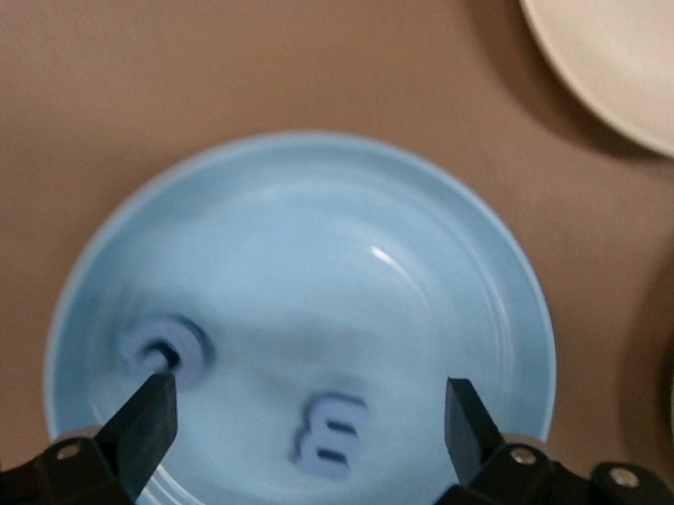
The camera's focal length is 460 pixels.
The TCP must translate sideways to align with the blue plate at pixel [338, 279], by 9 millimetres to the right.
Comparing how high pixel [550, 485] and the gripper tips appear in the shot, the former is lower.
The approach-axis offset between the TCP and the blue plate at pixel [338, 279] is 35 millimetres.
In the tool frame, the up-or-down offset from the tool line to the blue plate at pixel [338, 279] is 36 millimetres up.
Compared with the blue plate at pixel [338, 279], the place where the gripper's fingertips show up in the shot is lower.
